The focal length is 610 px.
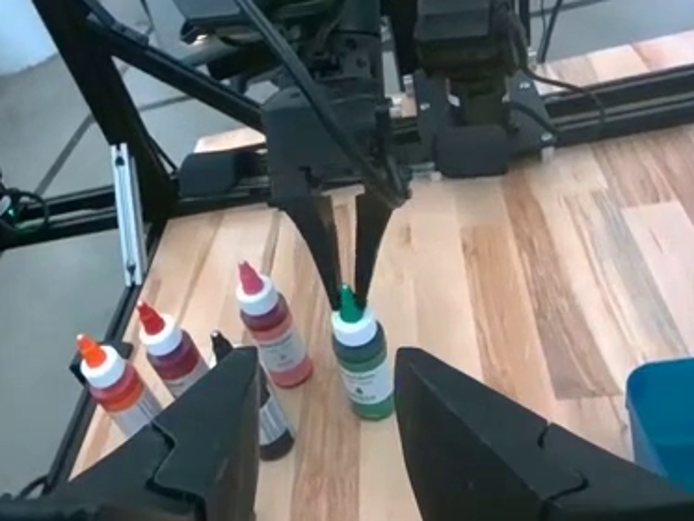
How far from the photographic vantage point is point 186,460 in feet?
0.21

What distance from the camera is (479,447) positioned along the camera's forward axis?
7.4cm

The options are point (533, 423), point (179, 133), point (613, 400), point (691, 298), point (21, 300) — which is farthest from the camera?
point (179, 133)

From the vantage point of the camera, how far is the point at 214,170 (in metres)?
0.70

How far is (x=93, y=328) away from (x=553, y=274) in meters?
1.70

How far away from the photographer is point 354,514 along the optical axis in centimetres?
38.6

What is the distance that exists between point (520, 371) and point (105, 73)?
1.520ft

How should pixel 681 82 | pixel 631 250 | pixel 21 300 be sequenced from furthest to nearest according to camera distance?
1. pixel 21 300
2. pixel 681 82
3. pixel 631 250

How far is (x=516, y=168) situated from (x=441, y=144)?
7.5 cm

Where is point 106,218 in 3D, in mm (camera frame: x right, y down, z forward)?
(-292, -51, 702)

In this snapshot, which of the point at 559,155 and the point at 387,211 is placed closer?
the point at 387,211

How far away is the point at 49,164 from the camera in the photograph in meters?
2.89

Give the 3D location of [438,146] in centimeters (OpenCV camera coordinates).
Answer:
(8.7, -11.3, 61.4)

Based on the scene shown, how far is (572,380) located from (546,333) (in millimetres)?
43

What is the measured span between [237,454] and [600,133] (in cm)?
61.3

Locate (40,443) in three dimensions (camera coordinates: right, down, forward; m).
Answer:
(-0.847, 0.507, 1.562)

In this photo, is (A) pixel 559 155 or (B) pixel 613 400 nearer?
(B) pixel 613 400

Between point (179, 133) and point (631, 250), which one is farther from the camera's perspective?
point (179, 133)

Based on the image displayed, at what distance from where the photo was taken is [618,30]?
2619mm

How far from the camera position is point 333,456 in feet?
1.38

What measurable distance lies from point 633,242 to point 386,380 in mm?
241

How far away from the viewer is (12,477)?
149.4 cm

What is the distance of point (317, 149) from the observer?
313 mm
